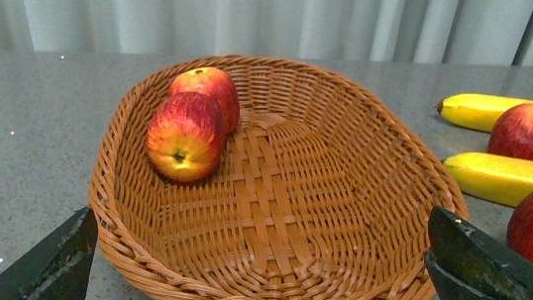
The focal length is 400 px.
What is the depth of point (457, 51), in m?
0.677
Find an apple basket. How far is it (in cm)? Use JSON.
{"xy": [285, 253], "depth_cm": 27.1}
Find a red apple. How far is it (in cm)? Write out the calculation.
Position in the image: (208, 80)
Edges: (182, 73), (239, 110)
Size in pixels = sqrt((239 - 182)**2 + (110 - 73)**2) = 68 px
Physical size ~ 6.6 cm
Distance from the camera = focal length * physical size / size in pixels = 400 * 6.6 / 68 = 38.8 cm
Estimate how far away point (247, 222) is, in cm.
30.0
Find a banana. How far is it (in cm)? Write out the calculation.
Position in the image: (494, 178)
Edges: (486, 199), (493, 154)
Size in pixels = sqrt((493 - 486)**2 + (199 - 154)**2) = 46 px
Physical size ~ 4.0 cm
Distance from the camera = focal length * physical size / size in pixels = 400 * 4.0 / 46 = 34.8 cm
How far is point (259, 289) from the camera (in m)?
0.246
